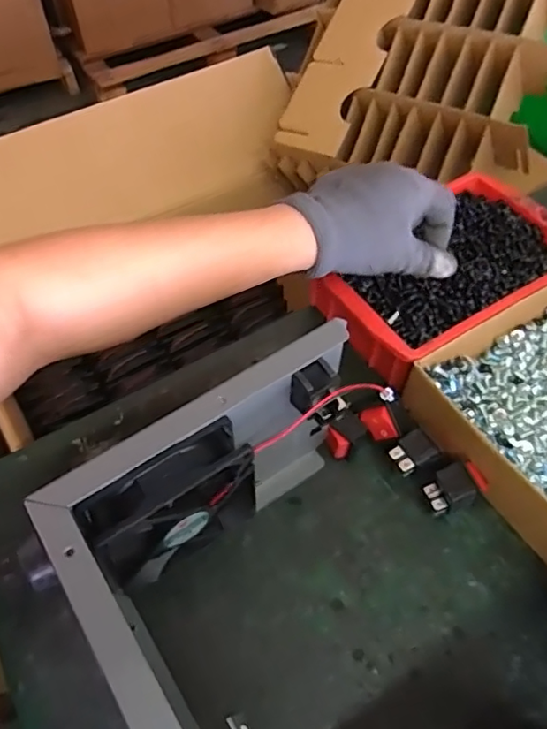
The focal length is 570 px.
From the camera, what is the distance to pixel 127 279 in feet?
1.10

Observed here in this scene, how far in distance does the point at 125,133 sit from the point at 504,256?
0.55m

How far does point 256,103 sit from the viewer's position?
81.8cm

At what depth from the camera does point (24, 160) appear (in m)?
0.73

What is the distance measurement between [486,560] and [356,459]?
0.10 metres

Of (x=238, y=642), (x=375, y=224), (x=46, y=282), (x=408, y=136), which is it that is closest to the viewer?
(x=46, y=282)

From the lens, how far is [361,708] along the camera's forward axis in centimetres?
33.3

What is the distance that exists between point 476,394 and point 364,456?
90 mm

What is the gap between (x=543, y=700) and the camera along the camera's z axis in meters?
0.34

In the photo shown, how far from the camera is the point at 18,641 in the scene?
0.34 meters

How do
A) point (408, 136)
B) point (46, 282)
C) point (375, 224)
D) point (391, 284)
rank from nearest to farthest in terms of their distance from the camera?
1. point (46, 282)
2. point (375, 224)
3. point (391, 284)
4. point (408, 136)

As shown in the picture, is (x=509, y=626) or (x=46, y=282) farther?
(x=509, y=626)

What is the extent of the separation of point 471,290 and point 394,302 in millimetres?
57

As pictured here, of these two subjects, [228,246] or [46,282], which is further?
[228,246]

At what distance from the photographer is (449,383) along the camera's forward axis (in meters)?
0.41

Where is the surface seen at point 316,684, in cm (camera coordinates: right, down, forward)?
(2.4, 18.5, 33.7)

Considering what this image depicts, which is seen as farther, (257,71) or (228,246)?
(257,71)

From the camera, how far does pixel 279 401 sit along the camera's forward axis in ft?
1.10

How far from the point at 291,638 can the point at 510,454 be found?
17.9 cm

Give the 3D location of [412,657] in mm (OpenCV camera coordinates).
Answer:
(80, 173, 349)

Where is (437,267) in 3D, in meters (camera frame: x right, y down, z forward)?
(0.119, -0.072, 0.430)

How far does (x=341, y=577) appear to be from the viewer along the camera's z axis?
372 millimetres

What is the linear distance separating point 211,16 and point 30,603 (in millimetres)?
2338
